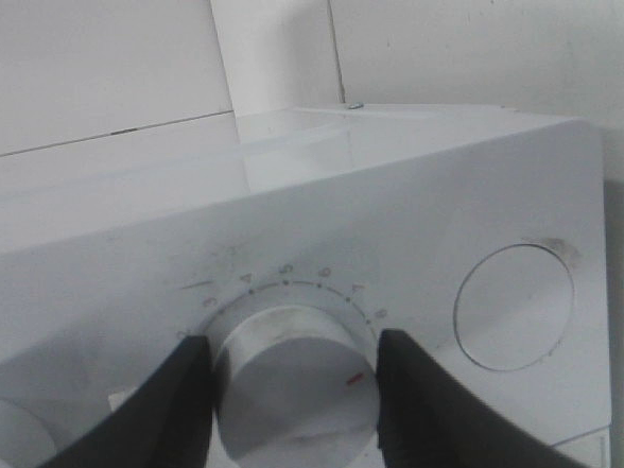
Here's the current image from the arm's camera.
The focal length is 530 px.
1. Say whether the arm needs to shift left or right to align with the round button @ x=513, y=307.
Right
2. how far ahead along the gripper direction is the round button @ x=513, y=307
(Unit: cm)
1.9 cm
